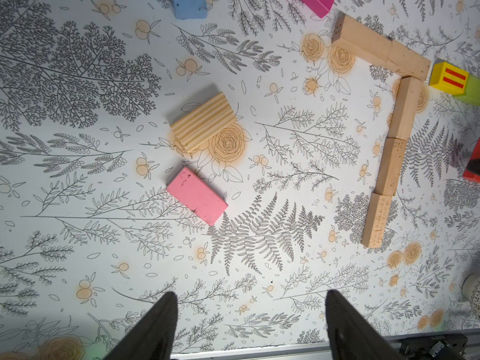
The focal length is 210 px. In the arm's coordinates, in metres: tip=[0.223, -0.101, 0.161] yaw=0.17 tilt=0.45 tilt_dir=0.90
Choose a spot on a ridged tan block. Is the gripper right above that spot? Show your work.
Ridged tan block: pixel (203, 126)
Spot straight below the gripper: (205, 212)
Offset right in the image ≈ 0.000 m
Offset up in the image ≈ 0.082 m
Image right, in the arm's axes = (cos(yaw), sin(yaw)) = (cos(0.17), sin(0.17)) = (0.986, 0.169)
Image up, in the arm's axes = (-sin(yaw), cos(yaw)) = (-0.169, 0.986)
Move = offset right × image right + offset up × image up = 0.000 × (0.986, 0.169) + 0.082 × (-0.169, 0.986) = (-0.014, 0.081) m
Target = tip + move = (0.223, -0.101) + (-0.014, 0.081) = (0.209, -0.020) m
Length of the move = √((-0.014)² + 0.081²) = 0.082 m
Lined up (within 0.02 m)? 0.082 ≥ 0.02, so no
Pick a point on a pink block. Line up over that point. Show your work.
Pink block: pixel (197, 195)
Spot straight below the gripper: (205, 212)
Offset right in the image ≈ -0.008 m
Offset up in the image ≈ 0.018 m
Image right, in the arm's axes = (cos(yaw), sin(yaw)) = (cos(0.17), sin(0.17)) = (0.986, 0.169)
Image up, in the arm's axes = (-sin(yaw), cos(yaw)) = (-0.169, 0.986)
Move = offset right × image right + offset up × image up = -0.008 × (0.986, 0.169) + 0.018 × (-0.169, 0.986) = (-0.011, 0.016) m
Target = tip + move = (0.223, -0.101) + (-0.011, 0.016) = (0.212, -0.085) m
Length of the move = √((-0.011)² + 0.016²) = 0.019 m
Lined up already (within 0.02 m)? 0.019 < 0.02, so yes
